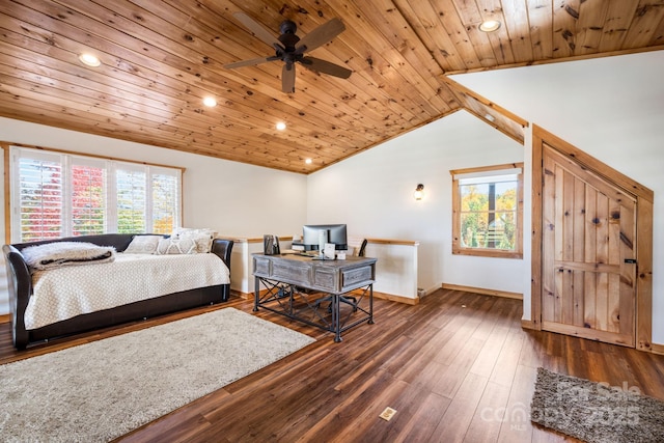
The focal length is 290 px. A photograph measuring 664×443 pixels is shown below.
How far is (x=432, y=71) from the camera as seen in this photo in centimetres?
376

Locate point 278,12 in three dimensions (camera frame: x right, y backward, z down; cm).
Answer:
(-48, -258, -186)

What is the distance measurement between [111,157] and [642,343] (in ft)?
22.0

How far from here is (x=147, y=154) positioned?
15.1 ft

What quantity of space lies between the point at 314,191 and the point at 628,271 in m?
5.71

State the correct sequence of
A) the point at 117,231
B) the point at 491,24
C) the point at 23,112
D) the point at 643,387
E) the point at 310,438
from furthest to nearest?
the point at 117,231 > the point at 23,112 > the point at 491,24 > the point at 643,387 > the point at 310,438

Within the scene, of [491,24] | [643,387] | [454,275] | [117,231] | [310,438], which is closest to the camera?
[310,438]

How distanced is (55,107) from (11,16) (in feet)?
4.53

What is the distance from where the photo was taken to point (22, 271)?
2707 millimetres

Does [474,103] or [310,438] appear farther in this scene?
[474,103]

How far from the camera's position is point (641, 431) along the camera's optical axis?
1.69 metres

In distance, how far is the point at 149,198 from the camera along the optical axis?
4.62 m

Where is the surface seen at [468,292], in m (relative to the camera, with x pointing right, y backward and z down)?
(2.39, -5.08, 1.24)

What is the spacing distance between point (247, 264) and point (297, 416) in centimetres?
297

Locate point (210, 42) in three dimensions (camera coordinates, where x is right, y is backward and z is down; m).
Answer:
(-1.18, -2.79, -1.73)

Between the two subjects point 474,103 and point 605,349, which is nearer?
point 605,349

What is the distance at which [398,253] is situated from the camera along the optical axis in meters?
4.33

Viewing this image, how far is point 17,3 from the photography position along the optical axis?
2.15 m

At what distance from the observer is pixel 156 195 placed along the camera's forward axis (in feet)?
15.4

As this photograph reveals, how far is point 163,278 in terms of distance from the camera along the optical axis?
3.64 metres

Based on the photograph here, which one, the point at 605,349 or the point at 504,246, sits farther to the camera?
the point at 504,246

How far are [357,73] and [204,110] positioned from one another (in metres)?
2.10

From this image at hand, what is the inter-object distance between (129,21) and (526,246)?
15.0ft
